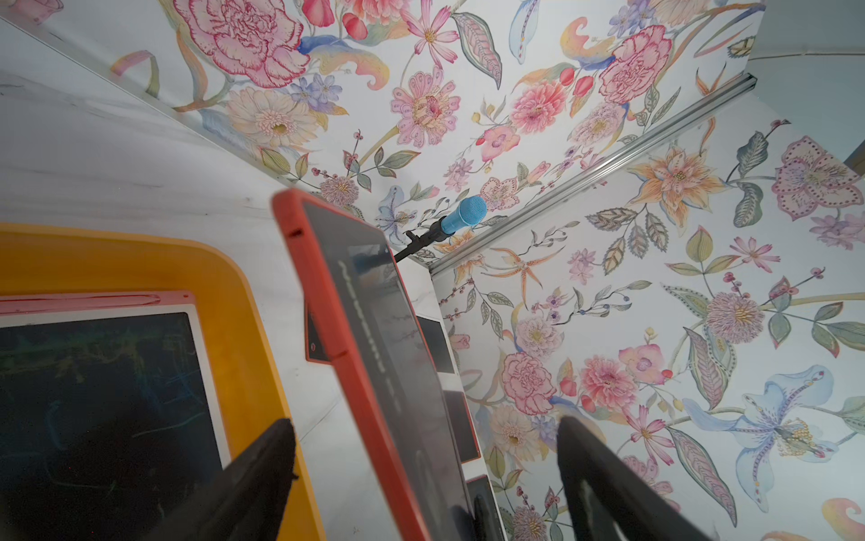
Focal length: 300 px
Quick sanity check: is the storage box @ (243, 328) closer than 50 cm to the end effector tips? Answer in JSON.
Answer:
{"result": true}
